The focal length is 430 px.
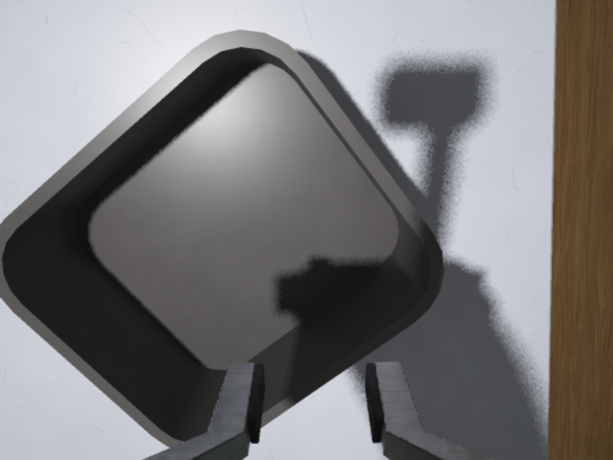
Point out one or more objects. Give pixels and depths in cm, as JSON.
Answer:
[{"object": "bin", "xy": [219, 241], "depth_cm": 23.2}]

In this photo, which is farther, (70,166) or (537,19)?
(537,19)

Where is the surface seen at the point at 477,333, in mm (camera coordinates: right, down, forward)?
(102, 62, 255)

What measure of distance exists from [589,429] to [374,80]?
1248 millimetres

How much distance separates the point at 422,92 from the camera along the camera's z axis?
0.706ft

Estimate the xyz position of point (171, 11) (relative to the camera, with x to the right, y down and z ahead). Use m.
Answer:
(-0.064, -0.103, 0.202)

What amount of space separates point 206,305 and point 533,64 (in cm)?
21.3

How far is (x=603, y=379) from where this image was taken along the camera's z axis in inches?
40.95

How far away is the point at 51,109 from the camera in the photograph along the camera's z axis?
21.3 cm

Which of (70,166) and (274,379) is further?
(274,379)

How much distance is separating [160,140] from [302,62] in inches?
3.81

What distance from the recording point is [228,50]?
153 mm

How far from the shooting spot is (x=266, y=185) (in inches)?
8.80

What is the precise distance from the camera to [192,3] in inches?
7.92

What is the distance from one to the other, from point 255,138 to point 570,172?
0.891 meters

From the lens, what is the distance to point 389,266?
0.746 ft

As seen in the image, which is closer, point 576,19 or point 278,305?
point 278,305

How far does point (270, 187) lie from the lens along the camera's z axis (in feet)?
0.735
